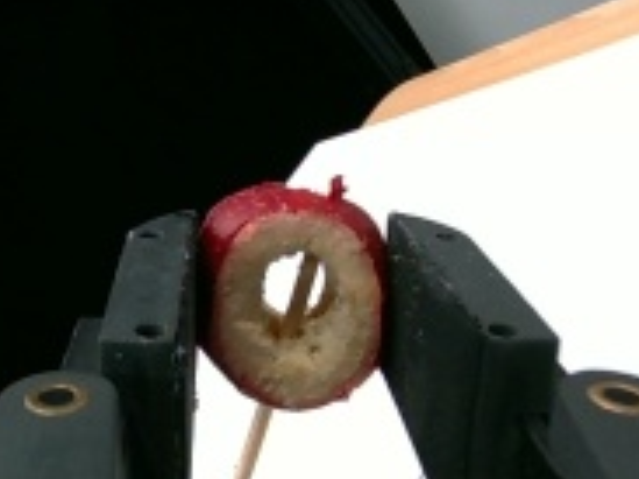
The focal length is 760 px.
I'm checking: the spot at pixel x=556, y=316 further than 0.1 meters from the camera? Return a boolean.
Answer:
true
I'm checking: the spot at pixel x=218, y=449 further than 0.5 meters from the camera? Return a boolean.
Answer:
false
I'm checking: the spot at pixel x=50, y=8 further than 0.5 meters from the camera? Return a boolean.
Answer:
true
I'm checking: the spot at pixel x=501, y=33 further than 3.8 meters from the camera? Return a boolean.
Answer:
false
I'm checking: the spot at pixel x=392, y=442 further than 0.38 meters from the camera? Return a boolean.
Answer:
false
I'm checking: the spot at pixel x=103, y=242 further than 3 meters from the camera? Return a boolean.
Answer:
false
